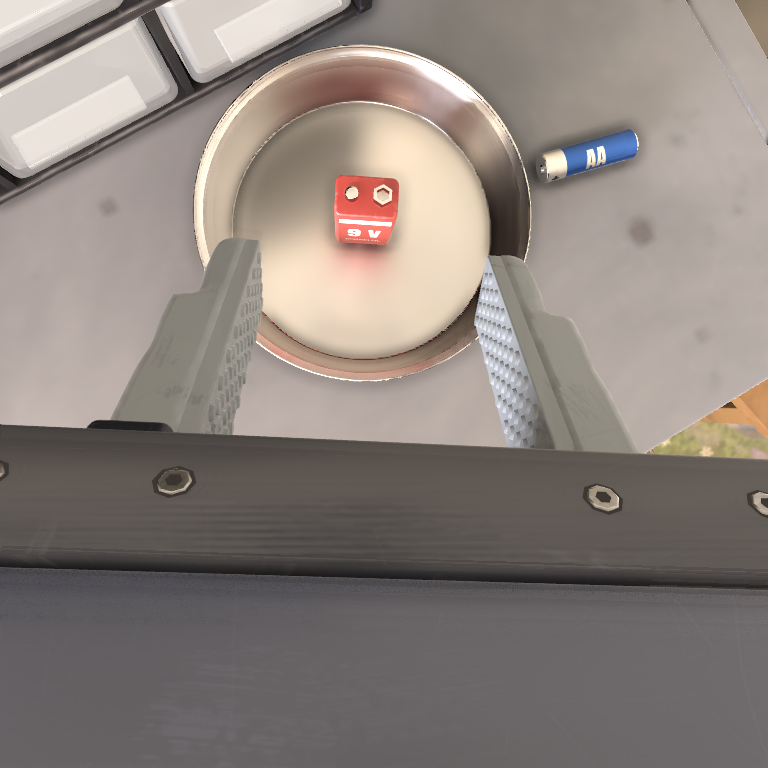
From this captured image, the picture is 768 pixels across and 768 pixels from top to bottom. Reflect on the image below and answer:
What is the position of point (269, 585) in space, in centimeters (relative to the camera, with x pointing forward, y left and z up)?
(6.1, 1.1, -2.0)

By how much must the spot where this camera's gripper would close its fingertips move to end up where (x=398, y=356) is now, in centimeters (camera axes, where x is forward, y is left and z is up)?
(13.9, -1.0, -1.3)

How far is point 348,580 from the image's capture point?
2.49 inches

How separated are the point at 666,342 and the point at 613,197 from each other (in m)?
0.081

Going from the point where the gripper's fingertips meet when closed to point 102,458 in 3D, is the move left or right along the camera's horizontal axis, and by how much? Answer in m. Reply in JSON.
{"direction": "left", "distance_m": 0.030}

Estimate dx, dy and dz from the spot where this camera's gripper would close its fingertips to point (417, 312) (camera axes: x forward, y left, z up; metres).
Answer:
(0.143, -0.020, 0.009)

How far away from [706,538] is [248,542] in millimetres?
51

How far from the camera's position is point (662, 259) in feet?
1.071

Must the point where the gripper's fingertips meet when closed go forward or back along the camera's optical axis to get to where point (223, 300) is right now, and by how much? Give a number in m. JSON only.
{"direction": "back", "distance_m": 0.033}

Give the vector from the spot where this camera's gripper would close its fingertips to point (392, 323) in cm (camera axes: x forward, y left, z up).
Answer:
(14.2, -0.7, 0.3)

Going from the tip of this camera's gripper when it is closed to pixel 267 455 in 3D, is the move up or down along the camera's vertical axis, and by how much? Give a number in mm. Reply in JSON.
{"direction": "down", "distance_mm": 35}

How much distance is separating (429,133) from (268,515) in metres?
0.279

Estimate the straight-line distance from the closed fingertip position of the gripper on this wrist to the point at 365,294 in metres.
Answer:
0.143

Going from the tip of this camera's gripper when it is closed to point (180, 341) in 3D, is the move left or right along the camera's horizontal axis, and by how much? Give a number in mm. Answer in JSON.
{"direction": "left", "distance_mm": 35}

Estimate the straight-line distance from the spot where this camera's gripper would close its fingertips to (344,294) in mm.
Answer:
143

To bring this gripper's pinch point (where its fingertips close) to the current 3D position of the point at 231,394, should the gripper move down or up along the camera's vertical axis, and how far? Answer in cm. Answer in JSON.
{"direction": "down", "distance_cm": 2.9}

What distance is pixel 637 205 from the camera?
12.84 inches

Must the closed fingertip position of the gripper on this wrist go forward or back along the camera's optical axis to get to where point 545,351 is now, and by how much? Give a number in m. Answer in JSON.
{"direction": "back", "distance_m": 0.039}

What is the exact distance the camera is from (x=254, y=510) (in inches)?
2.70

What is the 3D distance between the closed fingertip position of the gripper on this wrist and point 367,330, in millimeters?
142
